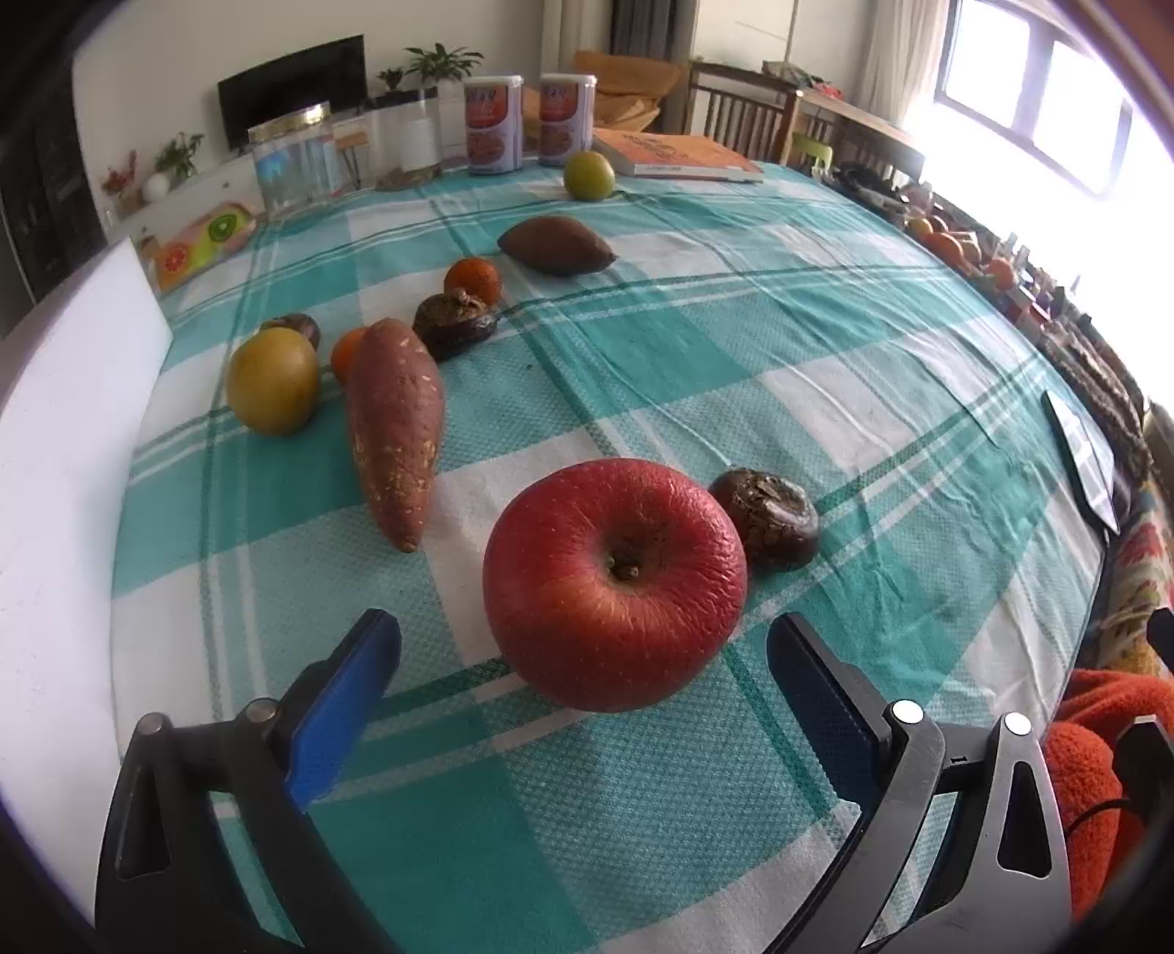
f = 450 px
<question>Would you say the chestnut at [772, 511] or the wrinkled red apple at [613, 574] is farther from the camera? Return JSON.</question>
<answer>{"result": "chestnut"}</answer>
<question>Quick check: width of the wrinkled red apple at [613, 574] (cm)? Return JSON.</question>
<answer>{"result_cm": 6.3}</answer>
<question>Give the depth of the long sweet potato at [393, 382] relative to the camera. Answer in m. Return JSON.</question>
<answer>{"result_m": 0.152}</answer>
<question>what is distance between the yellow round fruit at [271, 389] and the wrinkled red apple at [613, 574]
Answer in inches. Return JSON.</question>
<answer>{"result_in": 6.3}</answer>
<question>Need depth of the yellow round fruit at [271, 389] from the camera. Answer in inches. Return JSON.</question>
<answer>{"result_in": 6.1}</answer>
